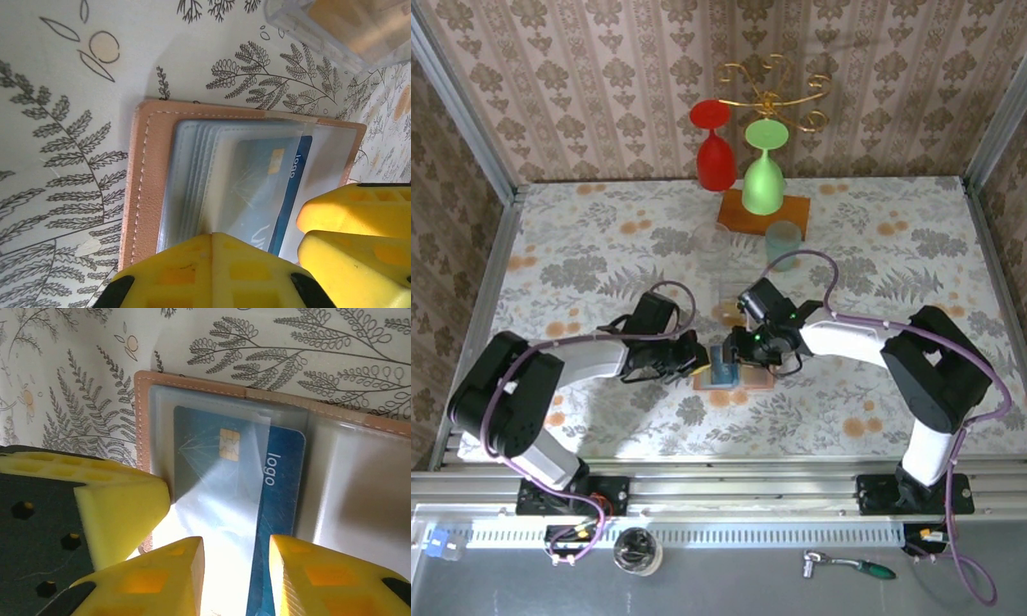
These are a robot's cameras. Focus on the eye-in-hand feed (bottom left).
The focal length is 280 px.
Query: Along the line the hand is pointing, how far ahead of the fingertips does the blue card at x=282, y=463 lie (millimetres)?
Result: 14 mm
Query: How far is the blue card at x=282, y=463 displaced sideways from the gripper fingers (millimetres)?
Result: right 16 mm
